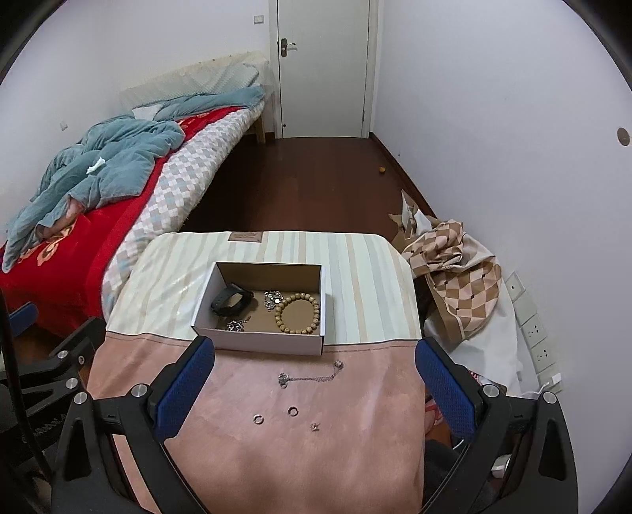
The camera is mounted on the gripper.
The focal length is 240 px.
The scene depth at point column 189, row 398 is 3.0 in.
The scene depth at point column 450, row 147 is 37.2 in.
The scene depth at point column 166, row 201 is 24.3 in.
